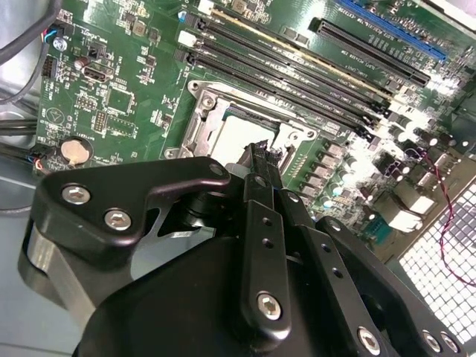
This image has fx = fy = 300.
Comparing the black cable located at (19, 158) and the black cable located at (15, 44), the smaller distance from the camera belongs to the black cable located at (15, 44).
